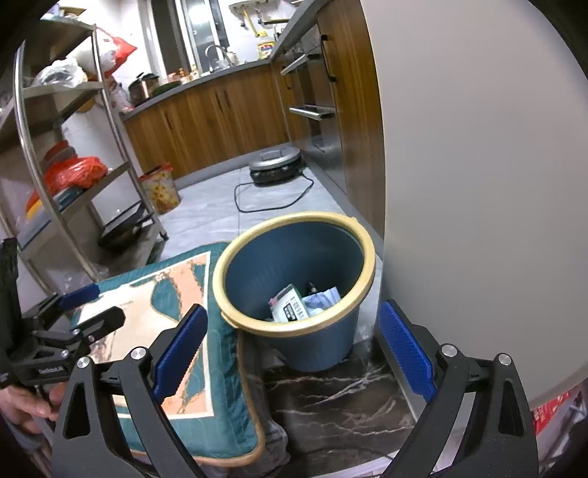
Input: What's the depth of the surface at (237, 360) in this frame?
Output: 0.296 metres
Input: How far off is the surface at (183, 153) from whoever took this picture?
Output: 1.489 metres
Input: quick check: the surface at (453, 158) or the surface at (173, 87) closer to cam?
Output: the surface at (453, 158)
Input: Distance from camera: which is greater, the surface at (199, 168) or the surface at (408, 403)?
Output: the surface at (199, 168)
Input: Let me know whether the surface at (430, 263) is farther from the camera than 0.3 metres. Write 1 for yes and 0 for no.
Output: 0
